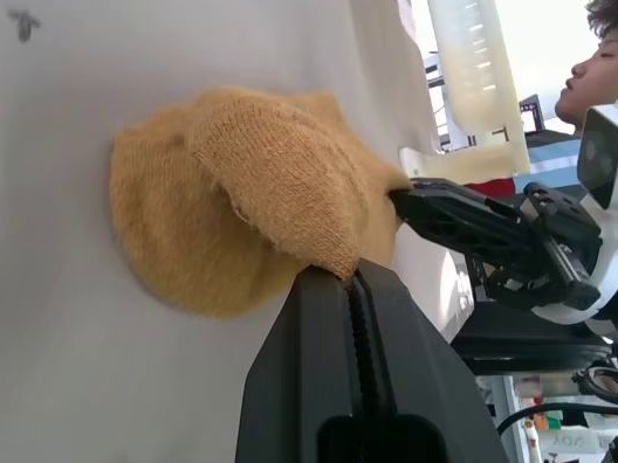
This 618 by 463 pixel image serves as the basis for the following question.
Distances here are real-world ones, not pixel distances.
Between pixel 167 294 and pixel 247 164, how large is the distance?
0.059 meters

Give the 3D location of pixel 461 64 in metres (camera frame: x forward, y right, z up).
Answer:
(0.359, 0.118, 0.129)

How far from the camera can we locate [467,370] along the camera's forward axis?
67 millimetres

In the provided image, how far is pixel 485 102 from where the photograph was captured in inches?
14.05

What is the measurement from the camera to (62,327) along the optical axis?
10.8 cm

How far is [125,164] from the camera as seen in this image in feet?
0.412

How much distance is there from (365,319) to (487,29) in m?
0.341

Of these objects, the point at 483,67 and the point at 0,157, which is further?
the point at 483,67

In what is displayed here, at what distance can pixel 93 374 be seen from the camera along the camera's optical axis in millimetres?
112

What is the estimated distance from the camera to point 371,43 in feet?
1.415

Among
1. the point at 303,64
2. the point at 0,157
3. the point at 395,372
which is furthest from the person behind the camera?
the point at 303,64

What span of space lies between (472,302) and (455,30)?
396mm

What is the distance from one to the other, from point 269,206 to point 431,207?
0.493ft

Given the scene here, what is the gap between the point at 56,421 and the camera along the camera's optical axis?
102 millimetres

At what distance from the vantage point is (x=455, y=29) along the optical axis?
358mm

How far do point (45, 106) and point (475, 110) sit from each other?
323 mm

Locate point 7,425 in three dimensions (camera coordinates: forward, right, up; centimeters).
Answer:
(9.4, -6.4, -4.1)

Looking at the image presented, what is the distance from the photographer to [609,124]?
213 mm

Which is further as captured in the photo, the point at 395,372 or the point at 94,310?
the point at 94,310

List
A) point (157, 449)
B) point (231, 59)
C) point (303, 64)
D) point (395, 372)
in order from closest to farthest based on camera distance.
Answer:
point (395, 372) → point (157, 449) → point (231, 59) → point (303, 64)

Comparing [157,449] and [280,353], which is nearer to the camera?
[280,353]

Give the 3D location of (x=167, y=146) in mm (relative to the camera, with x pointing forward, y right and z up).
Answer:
(127, -39, 23)
